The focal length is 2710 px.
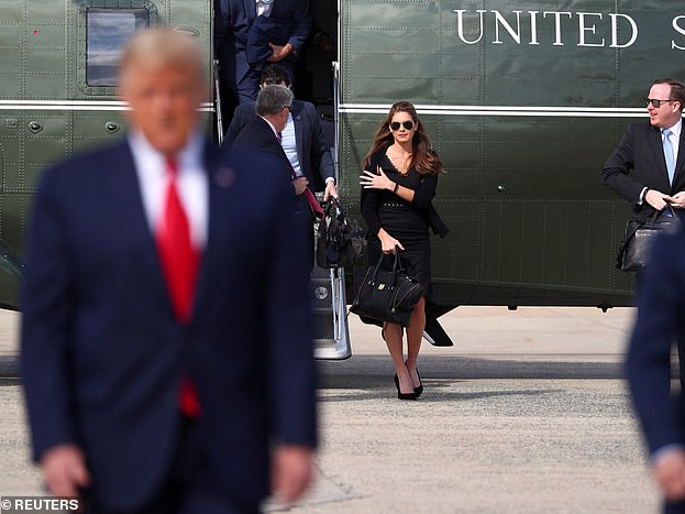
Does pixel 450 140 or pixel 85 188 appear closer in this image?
pixel 85 188

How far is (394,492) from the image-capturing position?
493 inches

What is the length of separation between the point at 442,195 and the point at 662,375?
46.4 feet

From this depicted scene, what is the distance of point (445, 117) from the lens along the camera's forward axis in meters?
20.3

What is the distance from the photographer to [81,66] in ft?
65.4

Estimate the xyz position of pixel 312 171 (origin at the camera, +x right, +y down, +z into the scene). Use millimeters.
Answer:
(-218, -629, 19841)

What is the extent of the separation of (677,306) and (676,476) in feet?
1.56

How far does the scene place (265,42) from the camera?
20.4 meters

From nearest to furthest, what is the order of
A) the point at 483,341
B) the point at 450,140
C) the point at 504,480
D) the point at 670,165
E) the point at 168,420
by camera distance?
the point at 168,420 → the point at 504,480 → the point at 670,165 → the point at 450,140 → the point at 483,341

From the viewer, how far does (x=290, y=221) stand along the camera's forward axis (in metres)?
6.37

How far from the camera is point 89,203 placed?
19.9 ft

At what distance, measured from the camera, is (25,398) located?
6.08m

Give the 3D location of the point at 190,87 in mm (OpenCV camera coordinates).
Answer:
(-340, -380, 6068)

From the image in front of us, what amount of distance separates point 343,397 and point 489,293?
2353mm

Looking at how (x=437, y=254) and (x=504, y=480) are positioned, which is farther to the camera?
(x=437, y=254)

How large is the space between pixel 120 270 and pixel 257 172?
1.55ft

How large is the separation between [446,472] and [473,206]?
7226 millimetres

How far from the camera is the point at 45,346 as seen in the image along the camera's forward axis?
6061 millimetres

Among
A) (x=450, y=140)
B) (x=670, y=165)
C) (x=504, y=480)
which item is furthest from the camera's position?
(x=450, y=140)

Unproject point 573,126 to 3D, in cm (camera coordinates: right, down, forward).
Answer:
(175, -99, 2045)

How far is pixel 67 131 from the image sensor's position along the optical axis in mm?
19886

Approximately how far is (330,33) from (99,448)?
56.4 feet

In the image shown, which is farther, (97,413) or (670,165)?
(670,165)
